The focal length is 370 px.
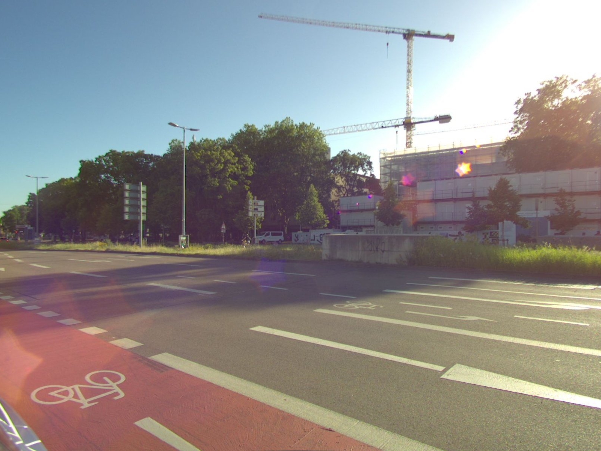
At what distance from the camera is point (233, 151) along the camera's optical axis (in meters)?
66.1

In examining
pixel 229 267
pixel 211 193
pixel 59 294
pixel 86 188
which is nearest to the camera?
pixel 59 294

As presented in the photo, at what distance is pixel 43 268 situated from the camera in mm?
15631

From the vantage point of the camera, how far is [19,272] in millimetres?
13904

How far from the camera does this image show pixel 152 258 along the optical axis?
20078mm

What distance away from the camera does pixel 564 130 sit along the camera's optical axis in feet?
155

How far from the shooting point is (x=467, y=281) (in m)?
9.64

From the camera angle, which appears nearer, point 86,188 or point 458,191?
point 458,191

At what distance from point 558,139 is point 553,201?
34.6 ft

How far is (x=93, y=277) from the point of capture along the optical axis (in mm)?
11935

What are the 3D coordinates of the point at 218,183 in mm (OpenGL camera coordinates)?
(-12745, 6310, -58500)

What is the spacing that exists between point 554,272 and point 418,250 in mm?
4381

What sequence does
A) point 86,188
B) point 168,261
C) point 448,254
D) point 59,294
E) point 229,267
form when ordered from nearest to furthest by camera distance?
point 59,294 < point 448,254 < point 229,267 < point 168,261 < point 86,188

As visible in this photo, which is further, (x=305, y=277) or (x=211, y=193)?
(x=211, y=193)

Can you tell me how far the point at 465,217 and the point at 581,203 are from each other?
11805 mm

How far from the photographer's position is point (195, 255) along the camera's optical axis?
69.6ft

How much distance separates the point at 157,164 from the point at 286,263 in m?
65.8

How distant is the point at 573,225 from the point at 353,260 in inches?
1340

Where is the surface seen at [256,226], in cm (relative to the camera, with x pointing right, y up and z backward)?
(-513, -4, -4363)

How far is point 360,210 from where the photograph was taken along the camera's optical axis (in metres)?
67.8

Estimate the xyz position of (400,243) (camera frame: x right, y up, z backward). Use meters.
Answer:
(3.66, -0.64, -13.66)

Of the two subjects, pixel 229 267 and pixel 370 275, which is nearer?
pixel 370 275

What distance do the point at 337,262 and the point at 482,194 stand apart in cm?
3796
